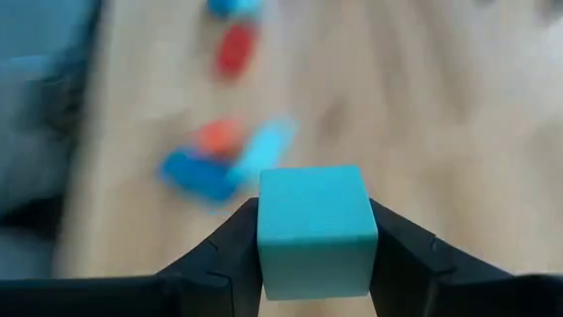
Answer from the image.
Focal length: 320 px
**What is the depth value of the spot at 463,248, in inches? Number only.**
10.7

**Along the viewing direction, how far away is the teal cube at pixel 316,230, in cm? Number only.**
8.0

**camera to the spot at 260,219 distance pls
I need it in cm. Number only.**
8.5

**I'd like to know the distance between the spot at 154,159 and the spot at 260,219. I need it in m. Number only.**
0.255

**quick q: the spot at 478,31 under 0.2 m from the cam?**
No

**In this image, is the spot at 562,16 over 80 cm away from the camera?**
No

